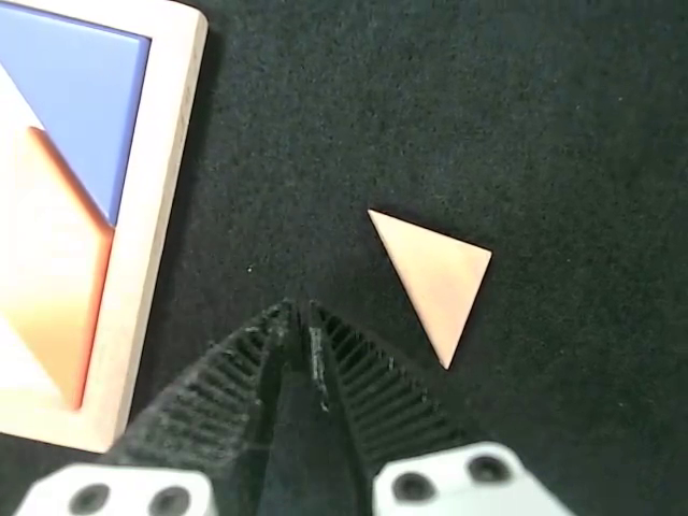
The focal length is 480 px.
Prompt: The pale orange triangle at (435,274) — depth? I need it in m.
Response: 0.133 meters.

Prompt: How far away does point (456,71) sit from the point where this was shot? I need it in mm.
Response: Estimated at 132 millimeters.

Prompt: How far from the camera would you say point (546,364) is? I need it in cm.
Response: About 14.2 centimeters.

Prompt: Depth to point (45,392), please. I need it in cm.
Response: The depth is 13.6 centimeters.

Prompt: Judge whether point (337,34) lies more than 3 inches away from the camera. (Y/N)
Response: Y.

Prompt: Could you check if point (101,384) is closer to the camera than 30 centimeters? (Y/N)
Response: Y.

